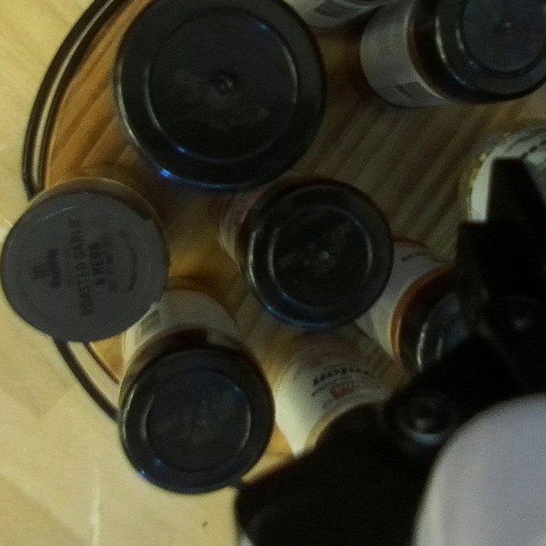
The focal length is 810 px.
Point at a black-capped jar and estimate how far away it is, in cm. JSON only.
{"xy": [85, 260], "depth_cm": 21.3}
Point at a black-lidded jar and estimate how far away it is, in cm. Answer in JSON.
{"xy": [219, 72], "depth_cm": 20.3}
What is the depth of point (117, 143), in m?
0.32
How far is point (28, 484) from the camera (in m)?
0.35
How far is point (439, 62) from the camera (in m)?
0.24
